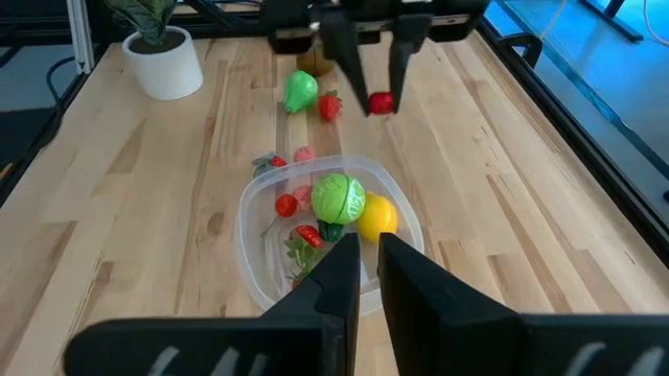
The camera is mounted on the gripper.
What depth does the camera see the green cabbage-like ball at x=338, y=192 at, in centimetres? Looks like 33.0 centimetres.
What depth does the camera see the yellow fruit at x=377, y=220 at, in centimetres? Looks like 34.6 centimetres.
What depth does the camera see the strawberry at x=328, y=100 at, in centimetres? Looks like 50.6 centimetres.
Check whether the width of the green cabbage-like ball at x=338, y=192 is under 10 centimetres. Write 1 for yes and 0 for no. 1
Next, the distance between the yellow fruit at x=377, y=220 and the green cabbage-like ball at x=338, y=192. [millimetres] Looks like 52 millimetres.
